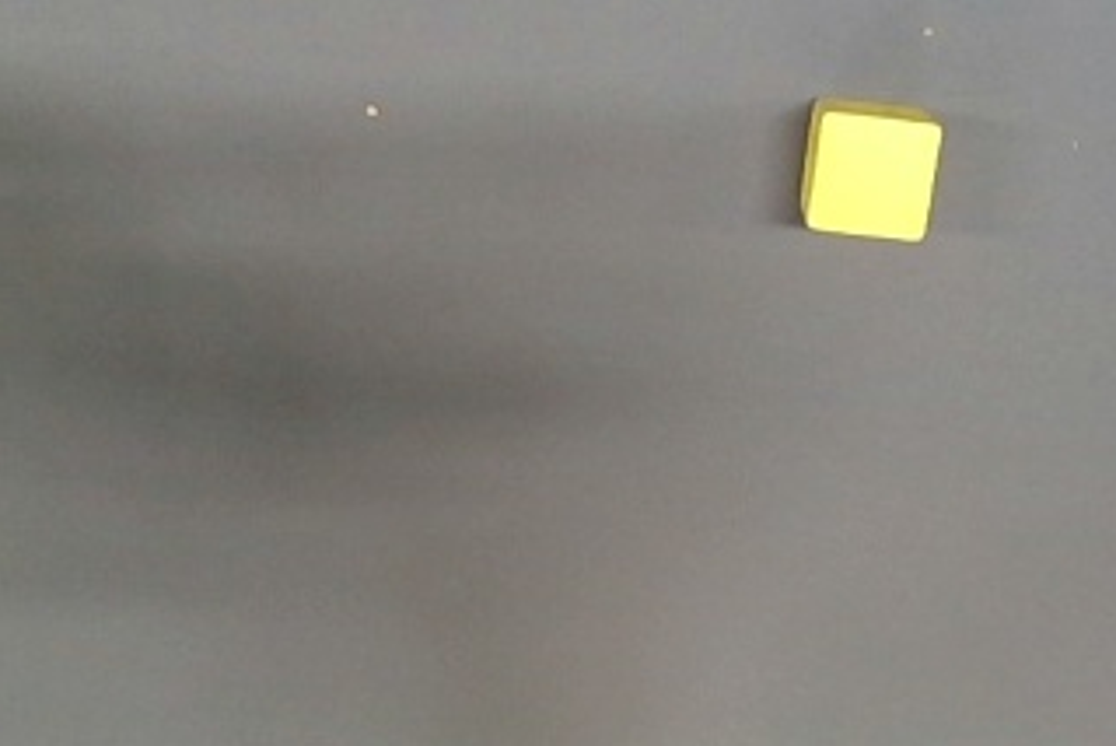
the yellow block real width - 0.06 m
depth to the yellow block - 0.56 m
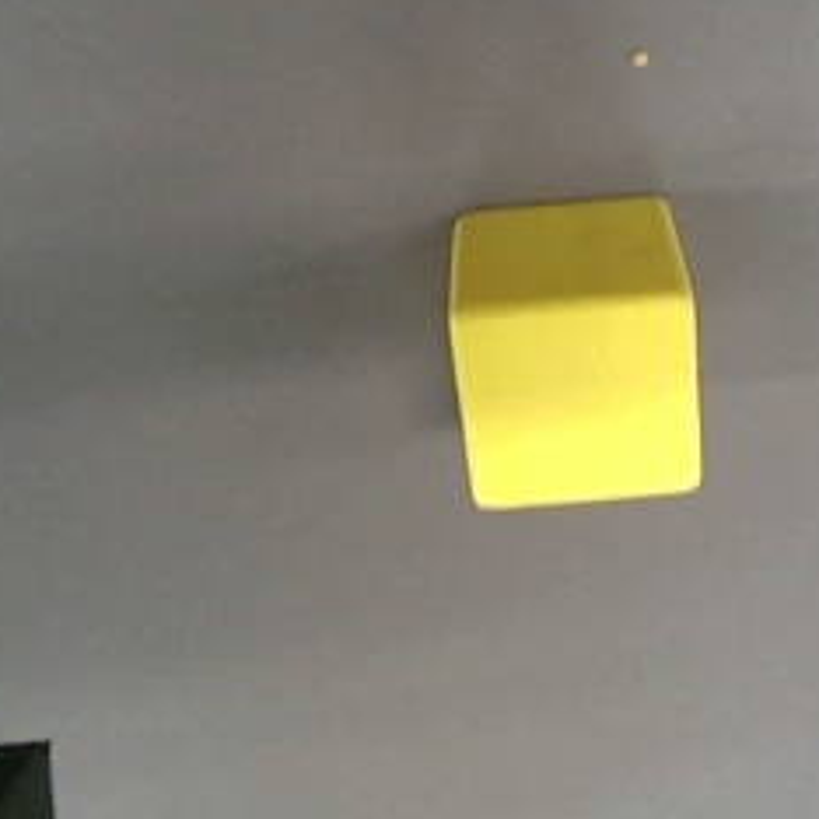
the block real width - 0.05 m
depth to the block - 0.28 m
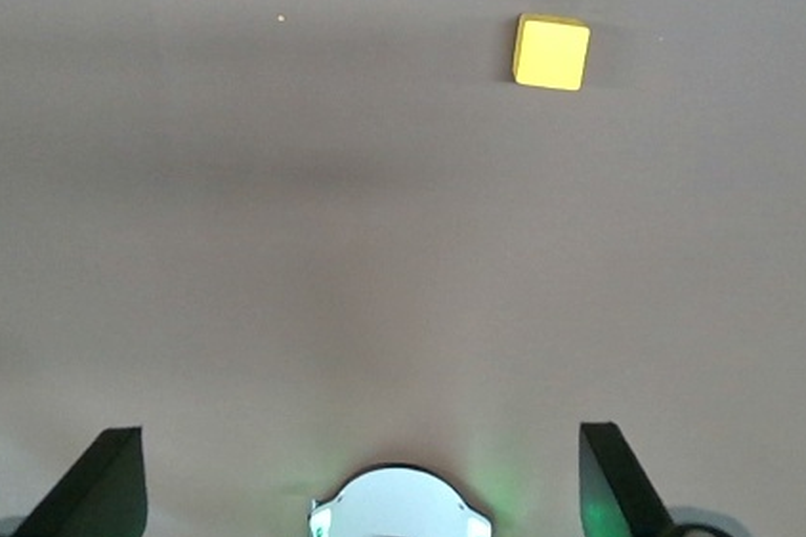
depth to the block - 0.57 m
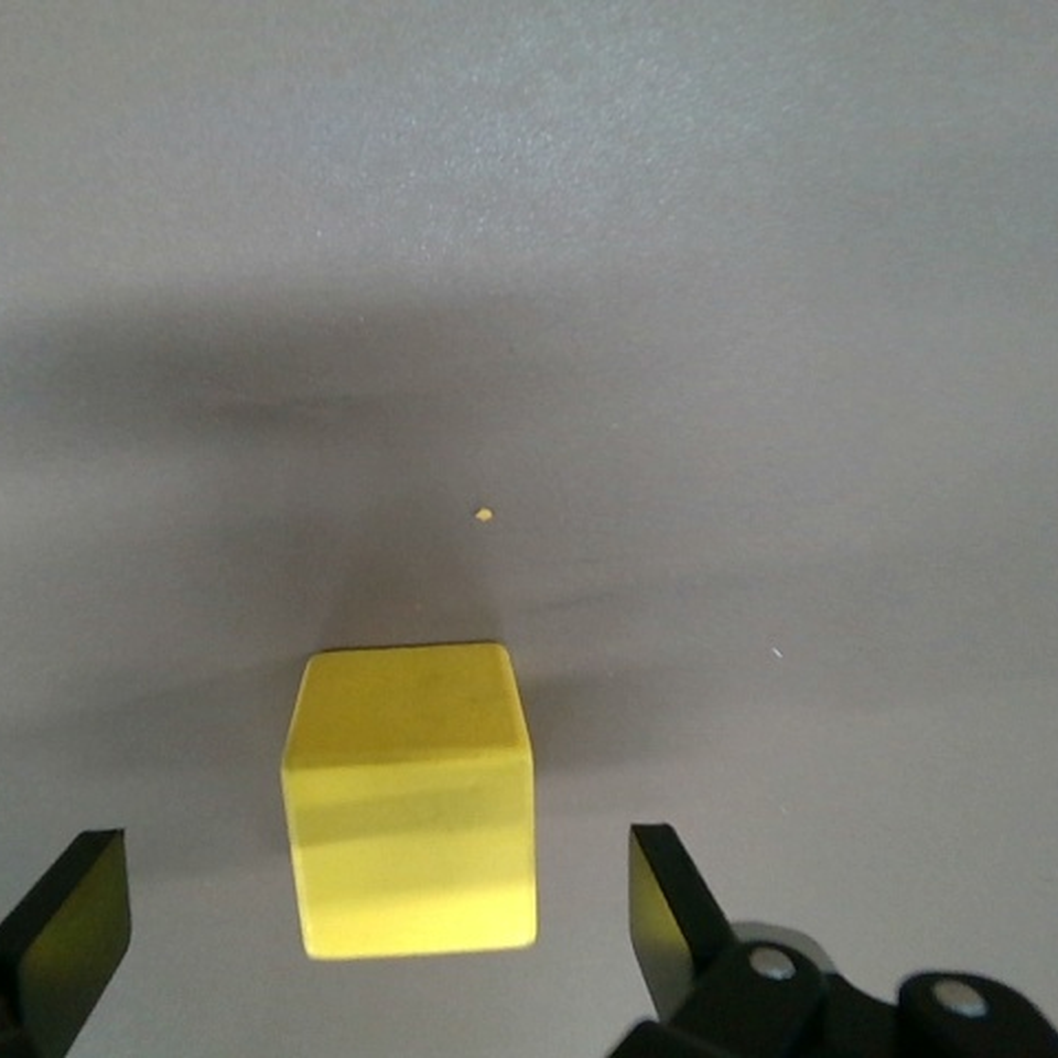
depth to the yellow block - 0.17 m
